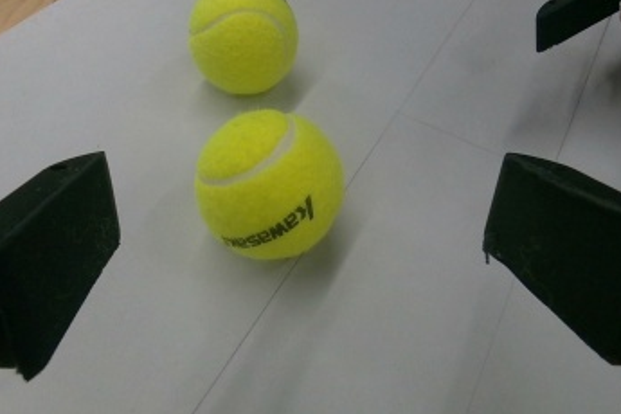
1. For a two-finger grasp, how wide is the tennis ball near <270, 173>?
[A] 35 mm [B] 62 mm [C] 110 mm
B
2. Tell me the distance between the camera and the tennis ball near <270, 173>.
[A] 211 mm [B] 301 mm [C] 103 mm [D] 147 mm
D
